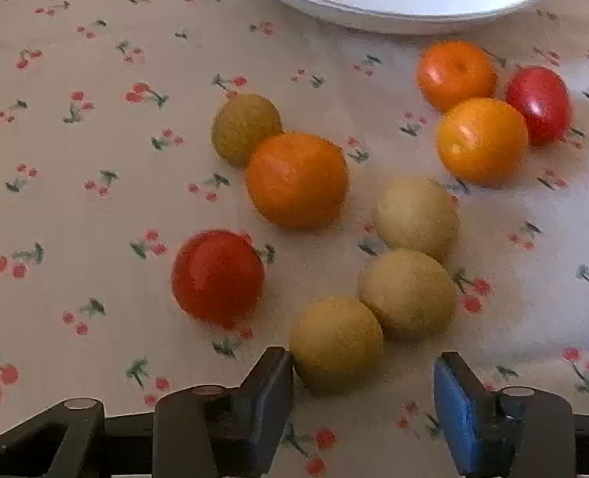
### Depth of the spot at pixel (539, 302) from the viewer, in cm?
~19.4 cm

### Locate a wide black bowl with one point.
The camera can't see the wide black bowl from here.

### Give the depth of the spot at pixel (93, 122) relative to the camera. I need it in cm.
~23.1 cm

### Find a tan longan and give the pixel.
(336, 342)

